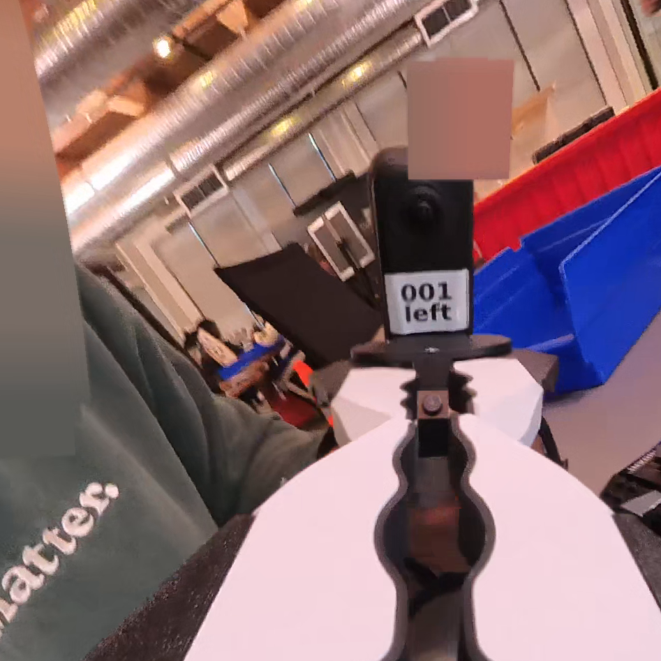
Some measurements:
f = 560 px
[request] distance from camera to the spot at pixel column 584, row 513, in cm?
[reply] approx. 8.5 cm
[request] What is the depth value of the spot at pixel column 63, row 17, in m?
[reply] approx. 3.821 m
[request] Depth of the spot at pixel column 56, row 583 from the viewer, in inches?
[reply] approx. 9.0 in
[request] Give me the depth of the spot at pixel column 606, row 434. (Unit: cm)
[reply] approx. 34.3 cm
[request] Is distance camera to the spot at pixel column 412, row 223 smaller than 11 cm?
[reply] no
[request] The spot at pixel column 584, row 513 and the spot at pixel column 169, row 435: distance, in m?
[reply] approx. 0.355 m
